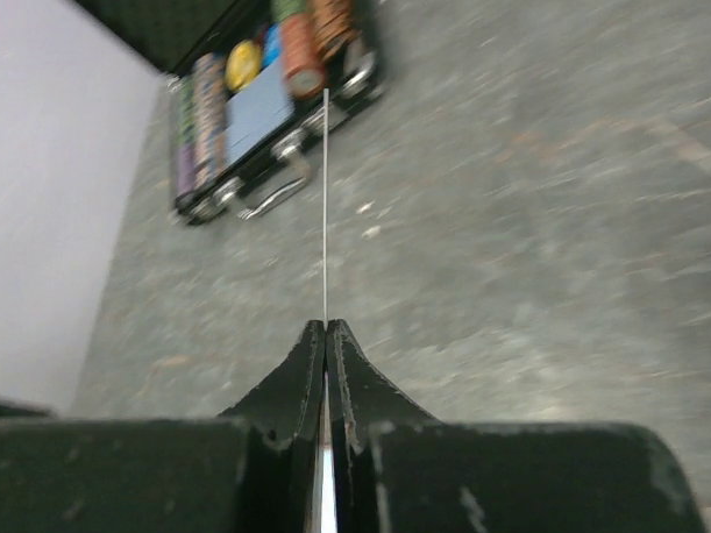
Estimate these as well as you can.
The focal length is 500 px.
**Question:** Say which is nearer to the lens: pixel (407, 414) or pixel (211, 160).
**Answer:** Pixel (407, 414) sits closer.

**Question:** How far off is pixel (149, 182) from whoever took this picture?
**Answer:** The depth is 72.1 centimeters.

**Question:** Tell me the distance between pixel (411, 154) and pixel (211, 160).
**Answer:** 23.5 centimeters

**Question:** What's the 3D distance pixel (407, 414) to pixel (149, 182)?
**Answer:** Estimated: 72.7 centimeters.

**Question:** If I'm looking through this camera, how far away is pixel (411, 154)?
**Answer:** 40.1 centimeters or so.

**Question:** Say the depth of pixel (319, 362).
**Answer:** Pixel (319, 362) sits about 10.6 centimeters away.

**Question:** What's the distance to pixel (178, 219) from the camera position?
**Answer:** Depth: 55.7 centimeters.

